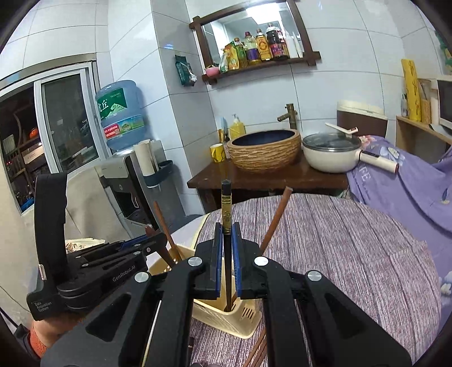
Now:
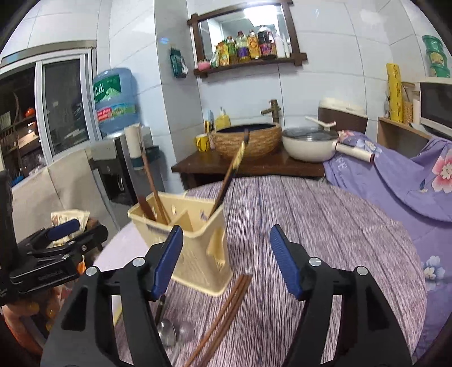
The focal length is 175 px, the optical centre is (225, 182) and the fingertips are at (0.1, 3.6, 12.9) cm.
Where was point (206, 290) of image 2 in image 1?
[236, 333]
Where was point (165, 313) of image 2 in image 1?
[195, 356]
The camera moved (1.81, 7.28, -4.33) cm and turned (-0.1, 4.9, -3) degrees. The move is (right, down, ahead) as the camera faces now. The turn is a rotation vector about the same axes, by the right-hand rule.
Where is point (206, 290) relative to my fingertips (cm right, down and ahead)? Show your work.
Same point in image 1: (236, 333)
Lens distortion: too large to triangulate
Depth by eye ≈ 25.6 cm
Right of the camera ≈ -3.2 cm
Down from the camera ≈ 18.5 cm
From the fingertips = (right, down, depth) - fingertips = (-3.2, 18.5, 25.6) - (0.1, 3.6, 12.9) = (-3.3, 14.9, 12.7) cm
Would the fingertips close on that exact spot? no
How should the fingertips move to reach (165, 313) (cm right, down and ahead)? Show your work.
Same point in image 1: (195, 356)
Lens distortion: too large to triangulate
Depth by eye ≈ 21.8 cm
Right of the camera ≈ -10.1 cm
Down from the camera ≈ 22.2 cm
From the fingertips = (right, down, depth) - fingertips = (-10.1, 22.2, 21.8) - (0.1, 3.6, 12.9) = (-10.2, 18.6, 8.9) cm
Would the fingertips close on that exact spot? no
